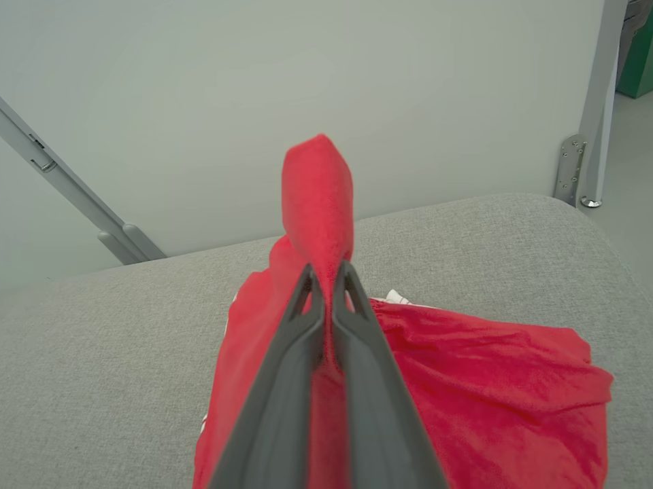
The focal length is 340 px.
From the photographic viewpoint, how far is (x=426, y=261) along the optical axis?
272 mm

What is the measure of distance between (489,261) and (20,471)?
393 millimetres

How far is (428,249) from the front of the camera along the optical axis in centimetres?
28.0

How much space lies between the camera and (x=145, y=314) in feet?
1.02

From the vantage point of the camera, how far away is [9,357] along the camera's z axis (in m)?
0.33

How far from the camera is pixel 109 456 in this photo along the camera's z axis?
0.749 ft

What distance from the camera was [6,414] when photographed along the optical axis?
27.6 cm

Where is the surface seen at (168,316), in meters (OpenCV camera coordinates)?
(-0.143, 0.066, 0.301)

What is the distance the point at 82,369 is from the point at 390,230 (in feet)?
0.98

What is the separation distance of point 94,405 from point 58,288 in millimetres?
195

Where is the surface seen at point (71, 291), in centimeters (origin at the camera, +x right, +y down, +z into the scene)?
(-29.1, 5.4, 37.1)

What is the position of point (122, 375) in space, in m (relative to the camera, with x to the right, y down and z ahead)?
(-0.168, 0.108, 0.270)

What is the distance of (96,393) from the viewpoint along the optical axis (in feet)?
0.87

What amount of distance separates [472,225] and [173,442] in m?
0.28

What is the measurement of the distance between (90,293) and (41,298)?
0.08 metres

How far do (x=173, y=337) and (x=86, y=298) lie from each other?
14.9cm

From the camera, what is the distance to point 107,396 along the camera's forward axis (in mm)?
260

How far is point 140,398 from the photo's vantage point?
25.2 cm
